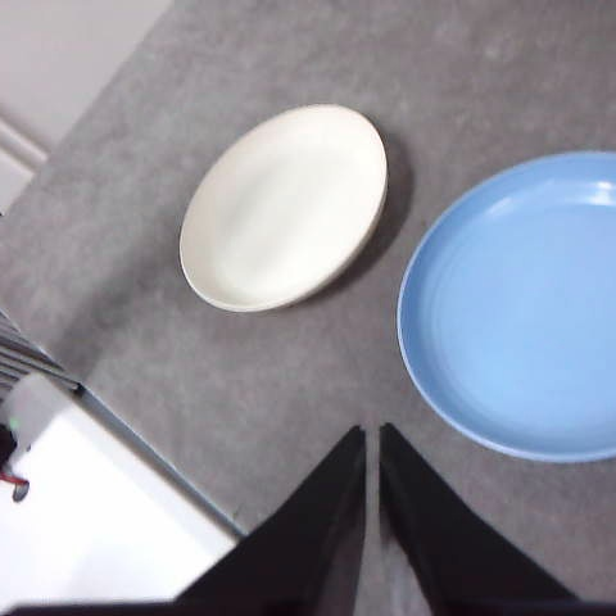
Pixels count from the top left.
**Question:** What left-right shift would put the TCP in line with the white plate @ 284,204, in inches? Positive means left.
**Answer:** +2.9

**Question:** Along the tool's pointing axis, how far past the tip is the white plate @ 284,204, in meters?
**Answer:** 0.401

